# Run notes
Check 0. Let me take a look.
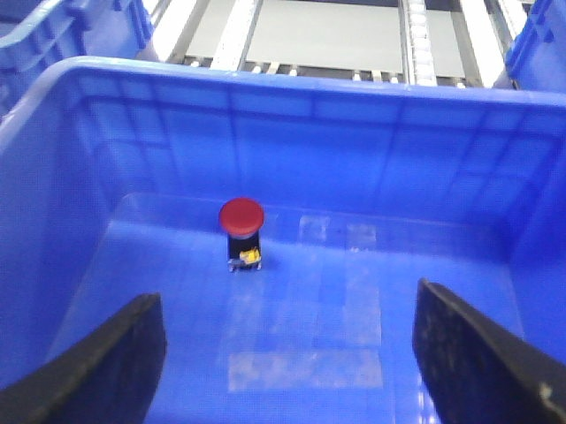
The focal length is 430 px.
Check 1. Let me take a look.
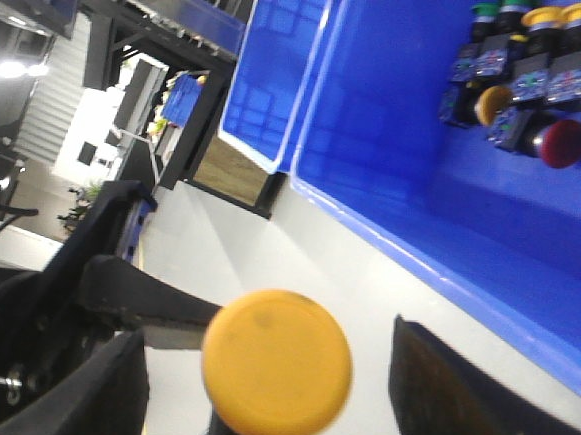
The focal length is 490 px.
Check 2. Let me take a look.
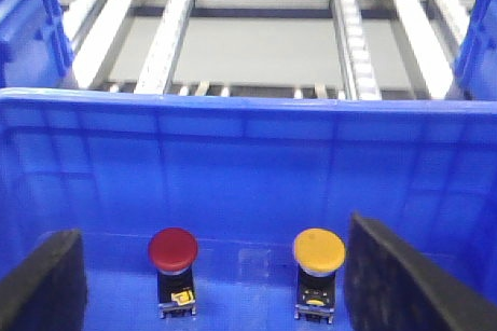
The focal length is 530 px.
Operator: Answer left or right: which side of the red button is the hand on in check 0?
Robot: right
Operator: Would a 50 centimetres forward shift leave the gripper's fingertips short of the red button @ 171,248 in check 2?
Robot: no
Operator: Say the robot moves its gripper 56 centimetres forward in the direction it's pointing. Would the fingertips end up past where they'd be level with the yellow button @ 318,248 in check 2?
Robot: yes
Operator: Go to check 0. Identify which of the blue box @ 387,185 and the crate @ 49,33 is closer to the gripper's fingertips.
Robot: the blue box
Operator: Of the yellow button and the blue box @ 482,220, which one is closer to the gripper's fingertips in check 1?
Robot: the yellow button
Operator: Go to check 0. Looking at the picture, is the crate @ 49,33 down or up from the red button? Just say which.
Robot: up
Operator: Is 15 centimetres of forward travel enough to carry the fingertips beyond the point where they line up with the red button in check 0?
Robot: no
